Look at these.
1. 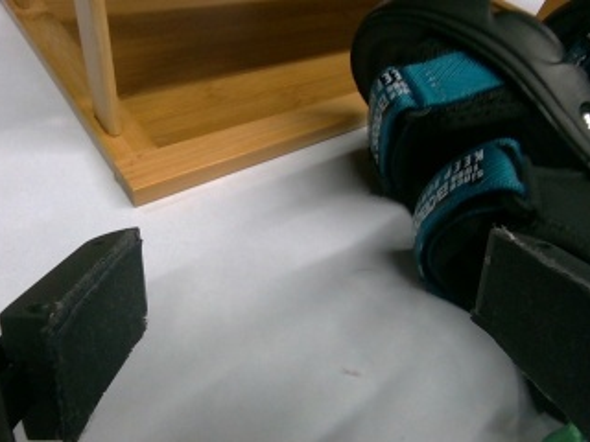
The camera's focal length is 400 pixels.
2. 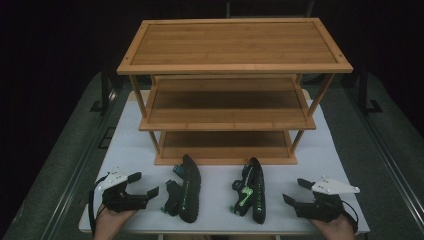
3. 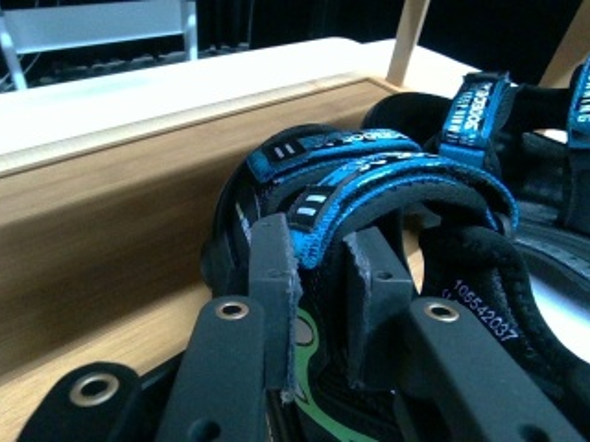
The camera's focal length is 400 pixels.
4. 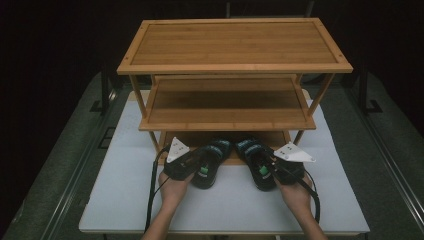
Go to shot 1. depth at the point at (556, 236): 4.5 in
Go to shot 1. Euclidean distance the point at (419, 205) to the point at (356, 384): 2.5 in
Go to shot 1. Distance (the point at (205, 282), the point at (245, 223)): 1.3 in
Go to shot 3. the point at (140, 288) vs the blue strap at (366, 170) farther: the point at (140, 288)
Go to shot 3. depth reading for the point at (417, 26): 14.5 in
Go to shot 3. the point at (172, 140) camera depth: 11.3 in
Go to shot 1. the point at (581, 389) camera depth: 2.7 in
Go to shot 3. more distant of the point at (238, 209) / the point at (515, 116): the point at (515, 116)
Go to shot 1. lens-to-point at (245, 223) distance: 6.6 in
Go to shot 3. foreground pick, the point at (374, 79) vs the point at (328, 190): the point at (328, 190)
